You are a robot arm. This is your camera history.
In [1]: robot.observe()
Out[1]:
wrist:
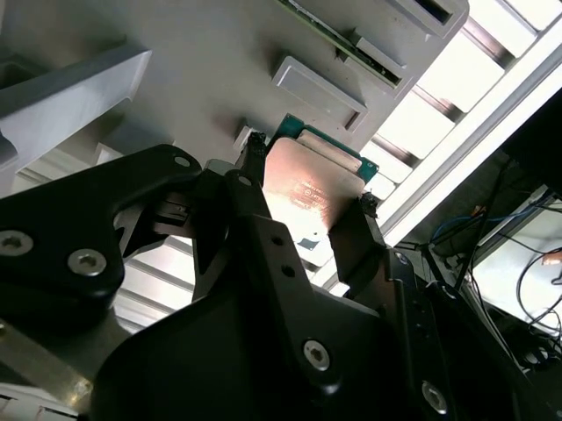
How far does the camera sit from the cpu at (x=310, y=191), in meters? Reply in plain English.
It's roughly 0.145 m from the lens.
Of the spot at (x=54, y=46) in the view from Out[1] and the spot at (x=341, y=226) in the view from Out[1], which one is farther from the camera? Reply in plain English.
The spot at (x=54, y=46) in the view from Out[1] sits farther back.
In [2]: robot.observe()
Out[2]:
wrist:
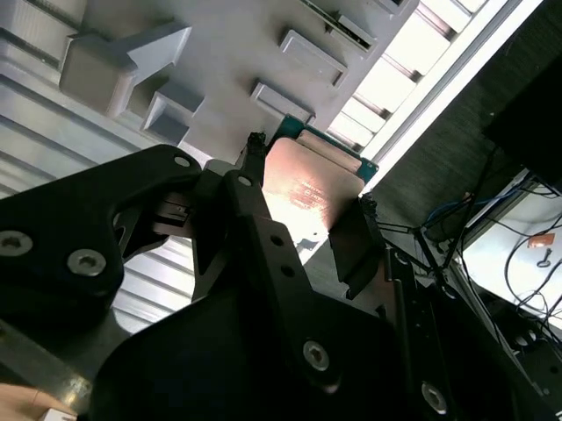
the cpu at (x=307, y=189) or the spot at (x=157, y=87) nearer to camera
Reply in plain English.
The cpu at (x=307, y=189), it seems.
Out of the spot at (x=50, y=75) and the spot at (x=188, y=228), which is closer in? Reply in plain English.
Closer: the spot at (x=188, y=228)
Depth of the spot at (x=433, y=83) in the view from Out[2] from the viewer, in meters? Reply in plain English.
About 0.303 m.
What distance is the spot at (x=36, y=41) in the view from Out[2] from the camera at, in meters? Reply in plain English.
It's 0.290 m away.
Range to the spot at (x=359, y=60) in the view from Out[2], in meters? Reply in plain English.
About 0.286 m from the camera.
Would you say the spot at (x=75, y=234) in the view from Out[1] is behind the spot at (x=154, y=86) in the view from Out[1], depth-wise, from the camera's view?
no
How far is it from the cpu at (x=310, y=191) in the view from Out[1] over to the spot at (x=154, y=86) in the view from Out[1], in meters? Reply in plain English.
Just about 0.130 m.
